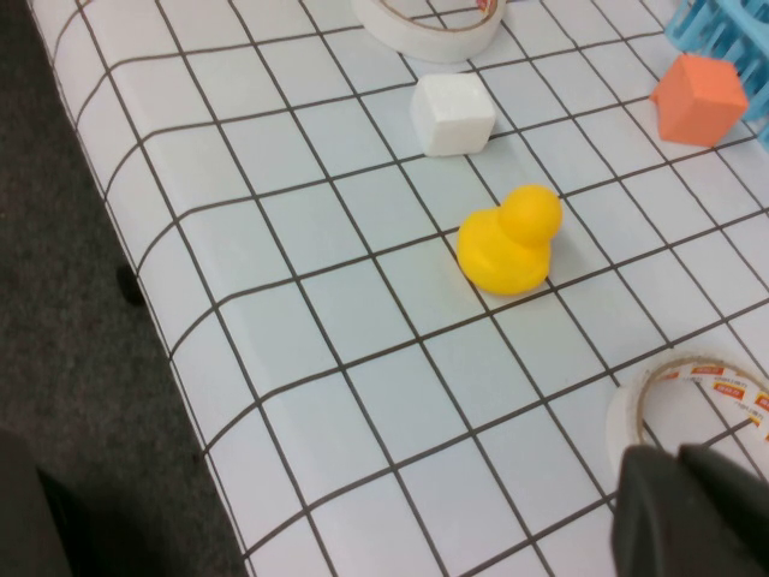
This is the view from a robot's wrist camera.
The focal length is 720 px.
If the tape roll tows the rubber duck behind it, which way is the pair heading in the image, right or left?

Right

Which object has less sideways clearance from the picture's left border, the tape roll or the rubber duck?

The rubber duck

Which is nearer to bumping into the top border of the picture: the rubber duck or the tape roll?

The rubber duck

